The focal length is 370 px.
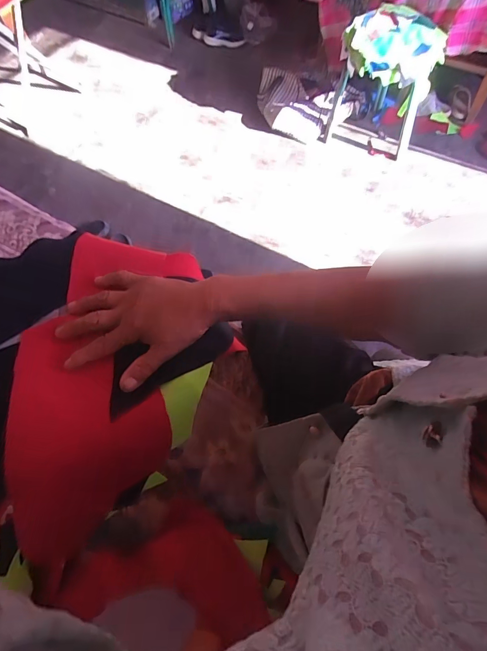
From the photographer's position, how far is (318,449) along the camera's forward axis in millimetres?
438

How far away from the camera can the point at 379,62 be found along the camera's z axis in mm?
1230

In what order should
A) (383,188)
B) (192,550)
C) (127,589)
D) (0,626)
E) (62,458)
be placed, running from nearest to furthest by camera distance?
(0,626) < (62,458) < (127,589) < (192,550) < (383,188)

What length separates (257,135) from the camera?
5.693 feet

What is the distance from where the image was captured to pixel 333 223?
1.485 m

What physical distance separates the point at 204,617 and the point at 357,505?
36.1 cm

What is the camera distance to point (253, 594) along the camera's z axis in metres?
0.489

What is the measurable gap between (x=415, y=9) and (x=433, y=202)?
658 millimetres

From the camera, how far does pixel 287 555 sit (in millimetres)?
495

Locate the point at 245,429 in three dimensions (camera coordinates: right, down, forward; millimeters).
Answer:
(4, 171, 611)

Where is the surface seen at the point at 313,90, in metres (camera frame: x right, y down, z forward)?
(0.321, -1.073, 1.675)

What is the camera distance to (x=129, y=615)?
444 millimetres

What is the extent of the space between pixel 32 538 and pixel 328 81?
1958mm

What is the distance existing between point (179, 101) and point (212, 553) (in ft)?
6.677

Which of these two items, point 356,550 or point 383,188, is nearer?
point 356,550

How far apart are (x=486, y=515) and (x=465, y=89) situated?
2.011 metres

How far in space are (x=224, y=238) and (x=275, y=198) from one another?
30.0 cm

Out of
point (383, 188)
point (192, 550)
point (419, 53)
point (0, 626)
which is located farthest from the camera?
point (383, 188)

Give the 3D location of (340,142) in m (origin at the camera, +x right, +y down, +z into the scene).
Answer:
(0.441, -0.830, 1.663)

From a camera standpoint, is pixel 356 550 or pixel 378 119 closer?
pixel 356 550

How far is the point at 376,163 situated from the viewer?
5.247 ft

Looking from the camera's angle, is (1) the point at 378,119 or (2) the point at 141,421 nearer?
(2) the point at 141,421

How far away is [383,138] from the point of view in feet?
5.382
